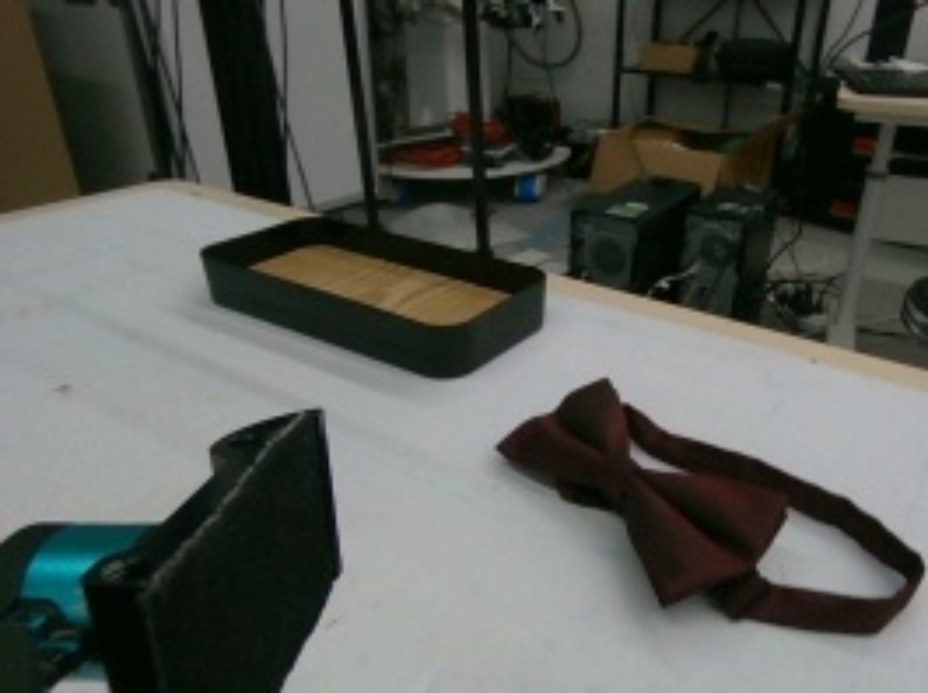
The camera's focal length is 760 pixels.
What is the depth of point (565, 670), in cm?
23.0
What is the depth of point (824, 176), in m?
2.74
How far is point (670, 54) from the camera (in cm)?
296.8
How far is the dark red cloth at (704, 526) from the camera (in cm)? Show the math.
Real size ≈ 15.6 cm
Endpoints: (513, 432), (890, 618)
Size in pixels = sqrt((890 - 513)^2 + (618 - 432)^2) = 420 px
Depth = focal length * real size / size in pixels = 760 * 15.6 / 420 = 28.2 cm
